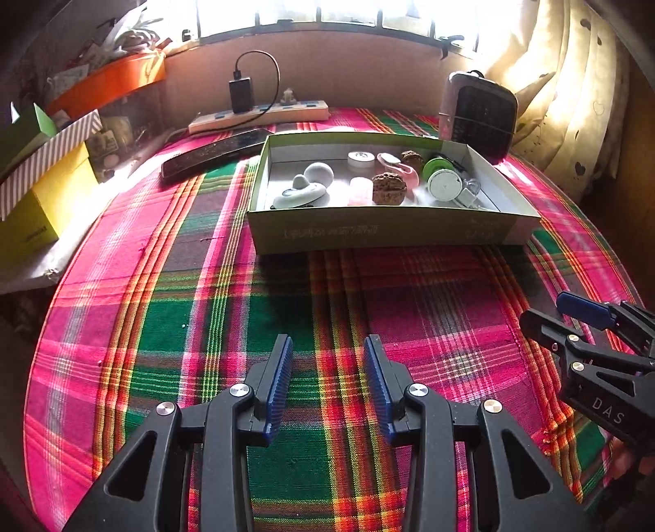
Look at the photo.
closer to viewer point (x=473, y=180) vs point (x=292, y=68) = point (x=473, y=180)
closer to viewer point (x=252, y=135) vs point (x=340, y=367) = point (x=340, y=367)
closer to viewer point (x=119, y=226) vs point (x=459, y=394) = point (x=459, y=394)
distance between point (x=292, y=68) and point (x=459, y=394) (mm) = 632
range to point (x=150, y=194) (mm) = 231
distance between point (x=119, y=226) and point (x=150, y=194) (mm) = 56
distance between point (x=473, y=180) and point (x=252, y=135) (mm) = 286
